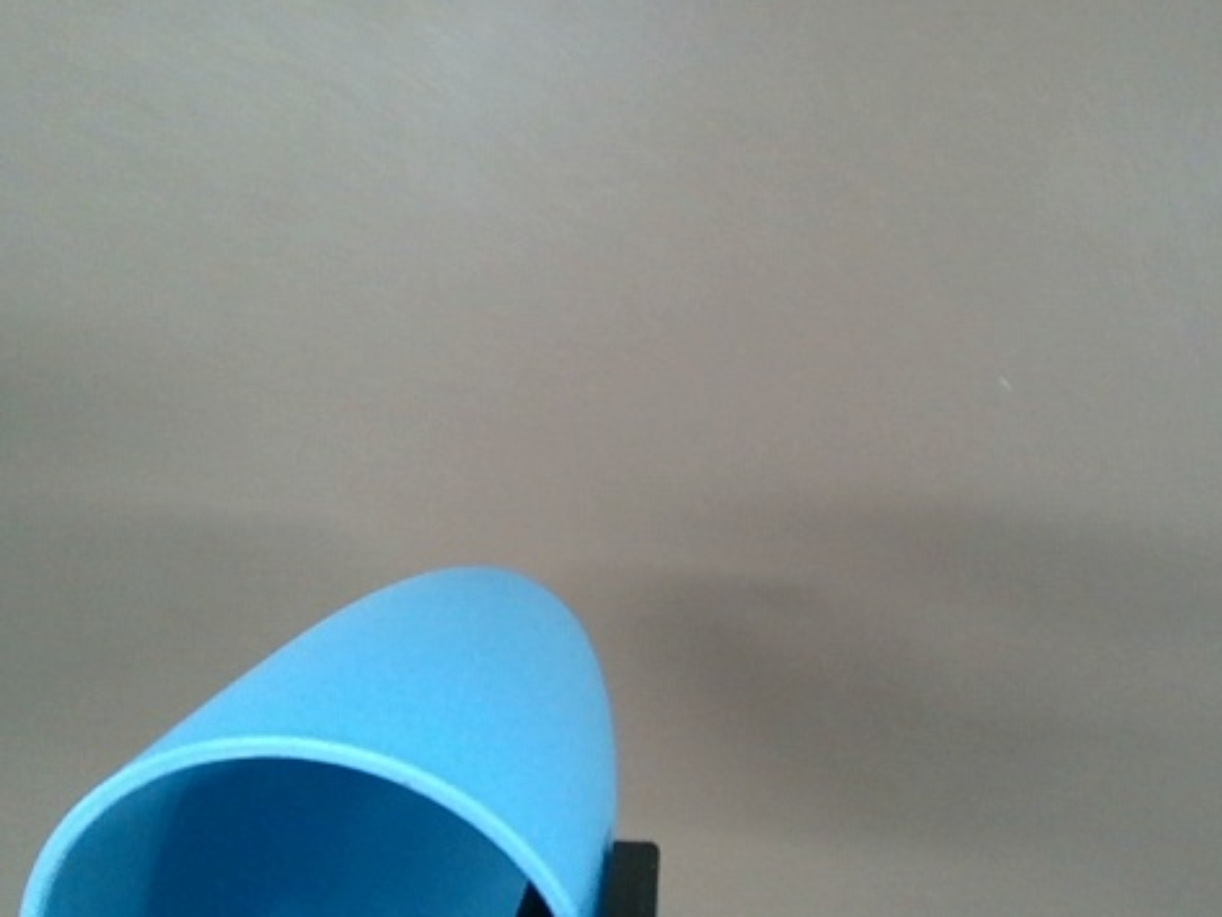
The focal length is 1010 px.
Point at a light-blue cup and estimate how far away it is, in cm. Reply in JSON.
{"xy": [355, 814], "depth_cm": 19.0}
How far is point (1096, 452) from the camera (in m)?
0.347
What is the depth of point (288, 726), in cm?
11.7
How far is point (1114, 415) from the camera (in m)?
0.343
